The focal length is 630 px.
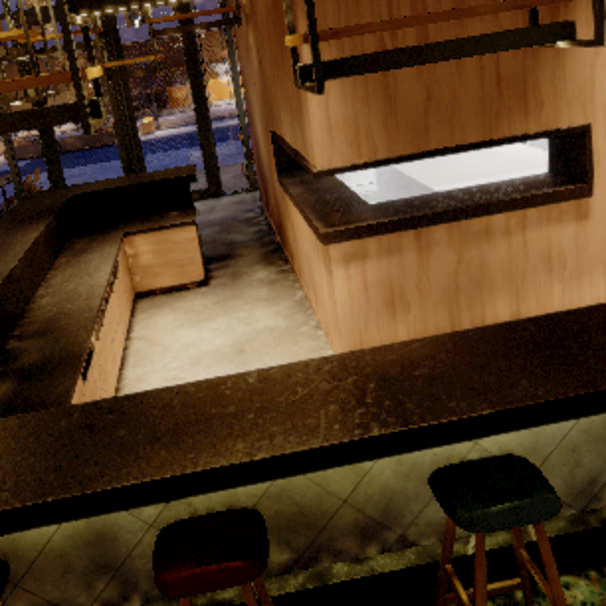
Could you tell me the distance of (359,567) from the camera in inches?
126

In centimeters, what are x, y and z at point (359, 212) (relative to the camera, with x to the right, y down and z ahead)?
(42, -72, 487)

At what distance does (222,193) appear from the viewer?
433 inches

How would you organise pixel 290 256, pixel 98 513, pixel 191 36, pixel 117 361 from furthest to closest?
pixel 191 36 > pixel 290 256 > pixel 117 361 > pixel 98 513

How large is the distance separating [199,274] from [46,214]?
5.81 feet

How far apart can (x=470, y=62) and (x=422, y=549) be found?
3049 millimetres

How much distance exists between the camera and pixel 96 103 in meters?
2.33

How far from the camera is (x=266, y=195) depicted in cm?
878

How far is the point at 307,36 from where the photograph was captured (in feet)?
7.24

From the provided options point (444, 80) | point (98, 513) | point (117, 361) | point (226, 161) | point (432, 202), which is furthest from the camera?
point (226, 161)

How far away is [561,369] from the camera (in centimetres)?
263

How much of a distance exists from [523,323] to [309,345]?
111 inches

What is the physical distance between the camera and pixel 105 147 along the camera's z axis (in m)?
22.1

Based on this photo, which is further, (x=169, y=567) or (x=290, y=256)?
(x=290, y=256)

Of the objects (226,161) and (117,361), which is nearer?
(117,361)

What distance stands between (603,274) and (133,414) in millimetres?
3940

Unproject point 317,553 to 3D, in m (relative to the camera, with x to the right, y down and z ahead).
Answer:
(0.05, 1.11, 3.18)

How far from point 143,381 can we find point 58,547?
8.29 feet

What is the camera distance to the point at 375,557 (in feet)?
10.6

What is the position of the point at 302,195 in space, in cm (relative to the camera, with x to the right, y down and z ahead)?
(-2, -99, 560)

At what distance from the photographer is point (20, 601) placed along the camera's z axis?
3.00 m

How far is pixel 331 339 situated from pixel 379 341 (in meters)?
0.53

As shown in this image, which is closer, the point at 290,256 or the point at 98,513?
the point at 98,513
